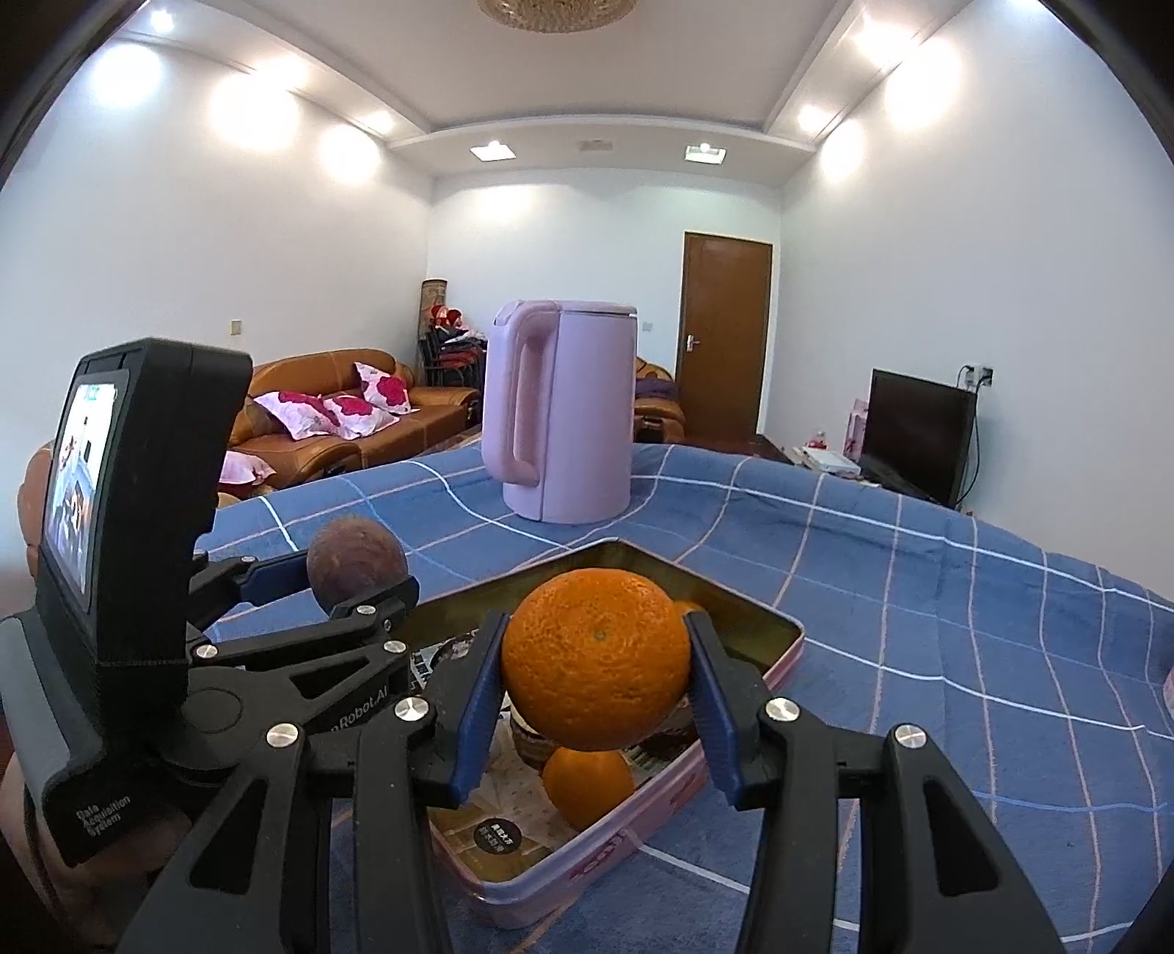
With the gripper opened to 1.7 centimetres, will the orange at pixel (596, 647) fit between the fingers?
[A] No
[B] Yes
A
